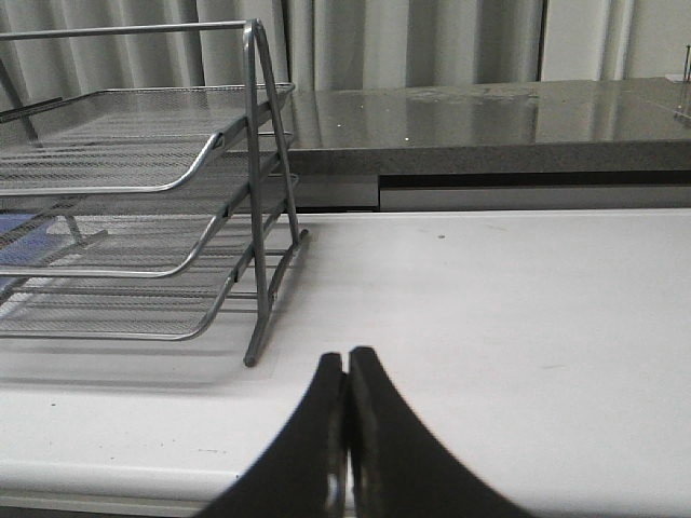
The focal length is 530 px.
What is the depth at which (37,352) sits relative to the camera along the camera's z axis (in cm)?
48.7

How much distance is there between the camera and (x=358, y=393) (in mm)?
92

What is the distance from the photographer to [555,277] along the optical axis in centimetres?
55.7

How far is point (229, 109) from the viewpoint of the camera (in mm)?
669

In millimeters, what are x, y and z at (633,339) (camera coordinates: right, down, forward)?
(246, 79, 454)

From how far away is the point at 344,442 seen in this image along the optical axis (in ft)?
0.273

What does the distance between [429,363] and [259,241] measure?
181 millimetres

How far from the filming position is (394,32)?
120.6cm

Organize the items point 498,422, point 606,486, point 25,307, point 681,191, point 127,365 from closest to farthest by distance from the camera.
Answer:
1. point 606,486
2. point 498,422
3. point 127,365
4. point 25,307
5. point 681,191

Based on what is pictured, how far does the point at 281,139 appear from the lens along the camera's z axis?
1.810ft

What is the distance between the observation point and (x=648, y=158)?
677 millimetres

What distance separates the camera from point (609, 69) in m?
1.164

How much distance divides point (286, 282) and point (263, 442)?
23.3 cm

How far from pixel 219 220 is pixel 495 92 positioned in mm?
860

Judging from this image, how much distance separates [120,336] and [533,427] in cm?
31.2

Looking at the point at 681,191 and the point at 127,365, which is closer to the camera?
the point at 127,365

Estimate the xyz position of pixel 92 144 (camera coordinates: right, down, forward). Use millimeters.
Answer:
(-256, -105, 549)

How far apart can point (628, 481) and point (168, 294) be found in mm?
424

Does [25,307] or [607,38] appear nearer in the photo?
[25,307]

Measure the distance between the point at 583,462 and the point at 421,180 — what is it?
0.463 metres

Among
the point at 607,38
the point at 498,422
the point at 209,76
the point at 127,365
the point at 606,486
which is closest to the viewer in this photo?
the point at 606,486

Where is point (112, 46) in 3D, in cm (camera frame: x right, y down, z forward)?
(-56.6, -49.3, 132.5)

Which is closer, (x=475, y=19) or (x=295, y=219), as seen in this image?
(x=295, y=219)
